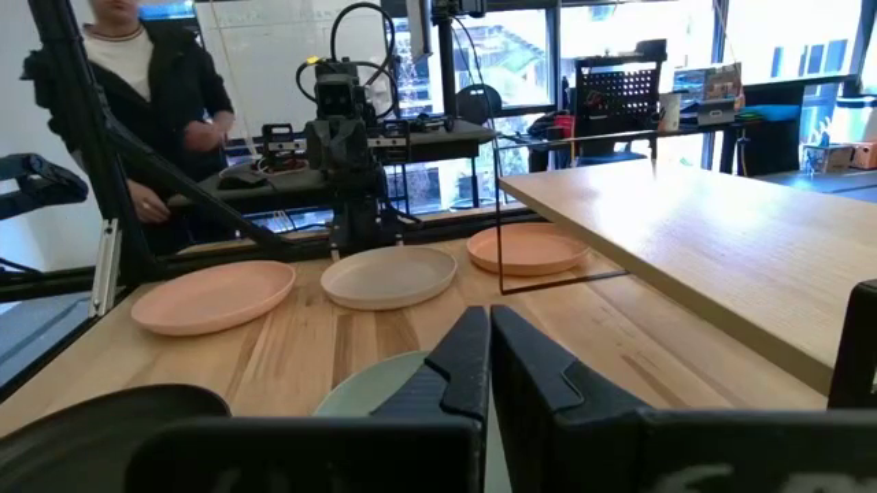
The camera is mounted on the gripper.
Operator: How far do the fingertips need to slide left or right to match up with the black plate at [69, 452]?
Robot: Left: 30.4 centimeters
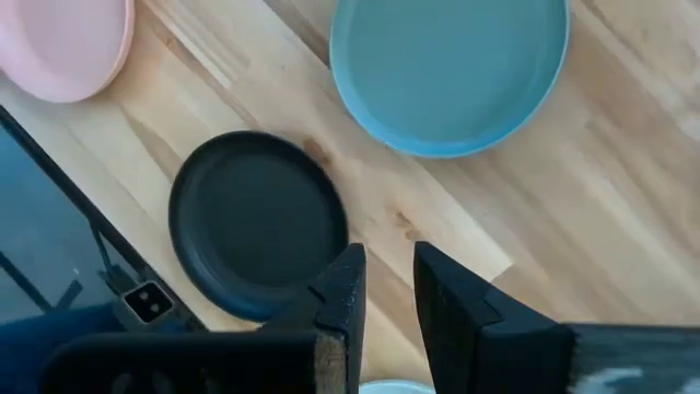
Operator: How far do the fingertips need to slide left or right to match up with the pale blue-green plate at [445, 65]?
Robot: Right: 6.6 centimeters
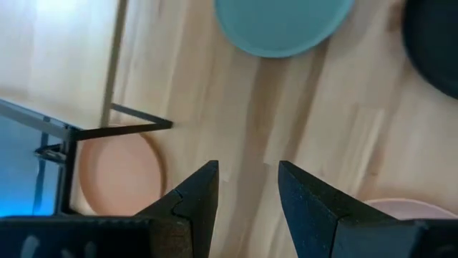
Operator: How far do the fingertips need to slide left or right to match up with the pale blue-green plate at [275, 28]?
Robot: Right: 5.2 centimeters
